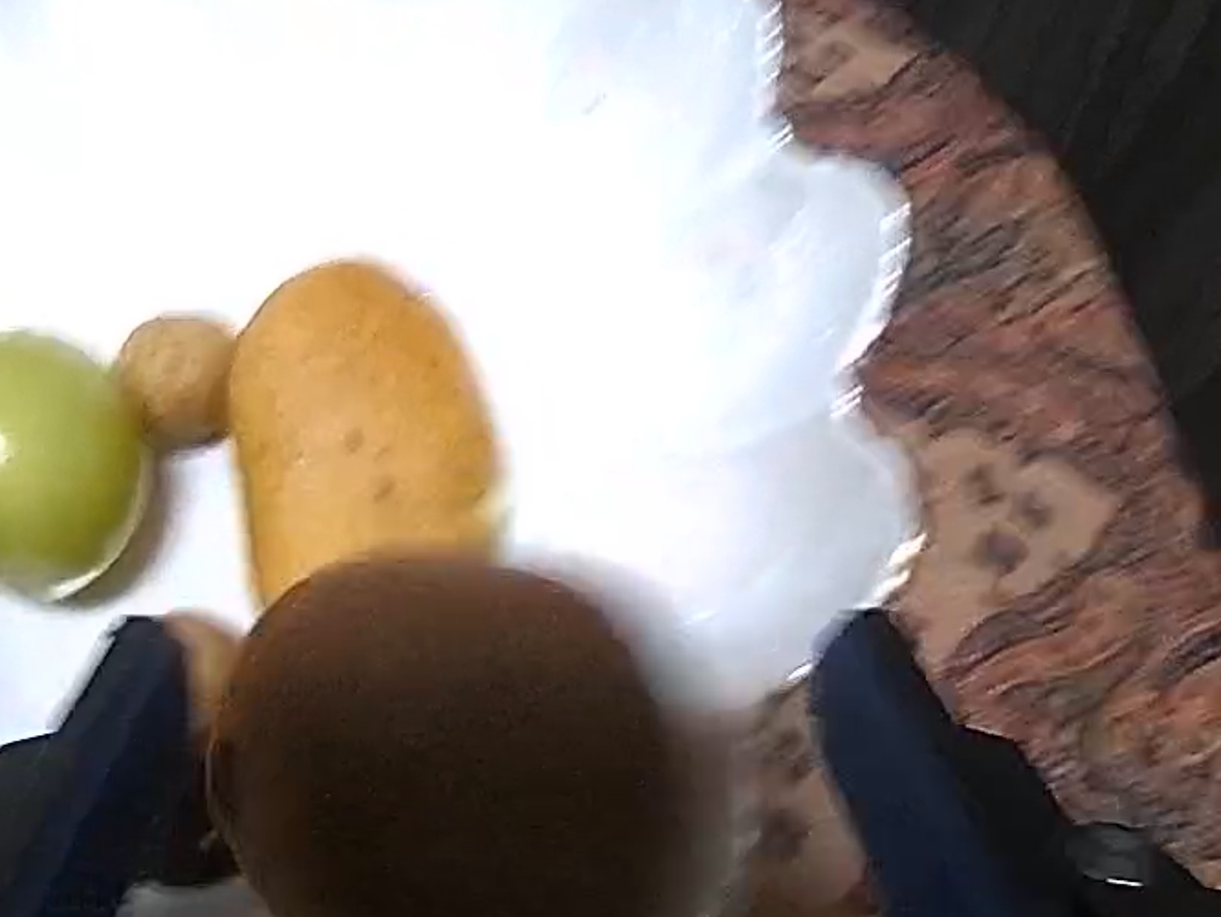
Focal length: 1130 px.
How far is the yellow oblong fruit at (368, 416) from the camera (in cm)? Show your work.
Real span ≈ 4.4 cm
Endpoints: (234, 447), (479, 391)
Apparent span = √((479 - 234)² + (447 - 391)²) = 251 px
Distance from the camera = focal length · real span / apparent span = 1130 · 4.4 / 251 = 19.8 cm
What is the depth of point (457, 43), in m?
0.26
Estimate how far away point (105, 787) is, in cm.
8.5
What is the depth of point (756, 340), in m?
0.20
